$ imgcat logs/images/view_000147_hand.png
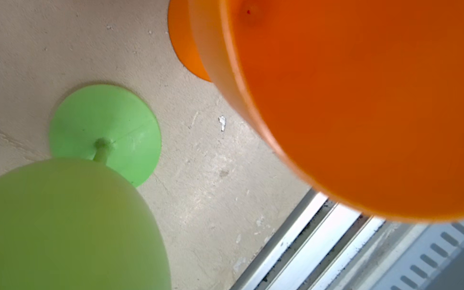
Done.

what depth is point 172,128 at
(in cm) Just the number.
22
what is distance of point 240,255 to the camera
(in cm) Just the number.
26
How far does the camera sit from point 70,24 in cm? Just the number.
19
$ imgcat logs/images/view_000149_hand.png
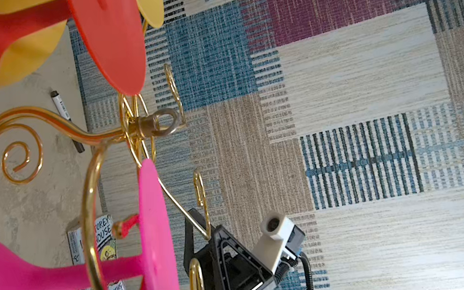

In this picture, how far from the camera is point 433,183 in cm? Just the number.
76
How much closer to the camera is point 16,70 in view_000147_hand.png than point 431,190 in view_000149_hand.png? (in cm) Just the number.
58
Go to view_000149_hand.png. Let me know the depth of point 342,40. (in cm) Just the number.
78
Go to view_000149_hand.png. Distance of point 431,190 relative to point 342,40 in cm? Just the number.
35
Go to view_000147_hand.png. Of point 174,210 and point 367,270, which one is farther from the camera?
point 367,270
